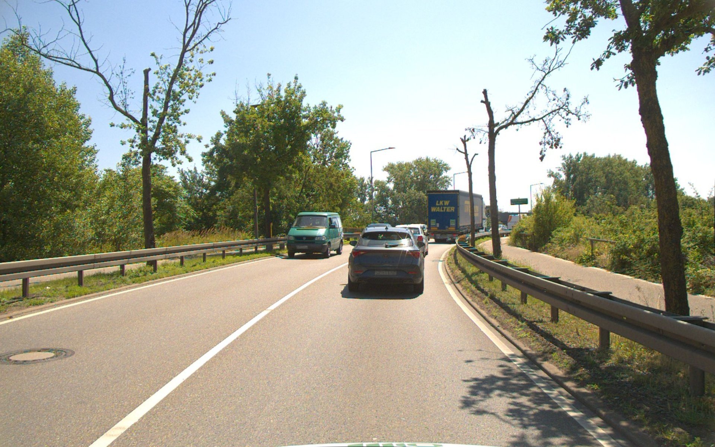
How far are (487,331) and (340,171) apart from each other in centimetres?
4362

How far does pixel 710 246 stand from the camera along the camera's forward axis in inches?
518

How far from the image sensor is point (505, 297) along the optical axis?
11345mm

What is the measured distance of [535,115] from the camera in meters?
17.2

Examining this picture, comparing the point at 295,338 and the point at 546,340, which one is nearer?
the point at 546,340

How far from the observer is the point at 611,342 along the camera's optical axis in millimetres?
6922

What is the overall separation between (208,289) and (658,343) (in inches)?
420

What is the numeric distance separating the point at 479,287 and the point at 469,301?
1.35m

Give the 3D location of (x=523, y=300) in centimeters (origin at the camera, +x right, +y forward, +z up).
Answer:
(293, 1098, -140)

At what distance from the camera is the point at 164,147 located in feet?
60.4

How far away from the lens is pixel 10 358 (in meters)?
6.69

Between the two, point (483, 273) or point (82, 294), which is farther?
point (483, 273)

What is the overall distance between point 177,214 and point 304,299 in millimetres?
27912

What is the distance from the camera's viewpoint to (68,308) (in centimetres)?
1064

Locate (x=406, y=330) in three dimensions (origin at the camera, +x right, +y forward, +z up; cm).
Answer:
(64, 893, -157)

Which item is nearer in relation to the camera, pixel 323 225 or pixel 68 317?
pixel 68 317

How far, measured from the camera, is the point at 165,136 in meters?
18.5

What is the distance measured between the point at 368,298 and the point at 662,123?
23.9 feet

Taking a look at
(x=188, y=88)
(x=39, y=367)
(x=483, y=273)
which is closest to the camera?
(x=39, y=367)

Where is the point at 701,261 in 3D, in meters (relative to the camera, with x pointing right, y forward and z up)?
(6.71, 11.95, -0.79)

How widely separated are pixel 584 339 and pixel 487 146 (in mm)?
11523

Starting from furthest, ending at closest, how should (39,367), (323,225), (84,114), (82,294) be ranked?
1. (323,225)
2. (84,114)
3. (82,294)
4. (39,367)

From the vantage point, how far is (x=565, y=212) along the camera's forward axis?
27.0 meters
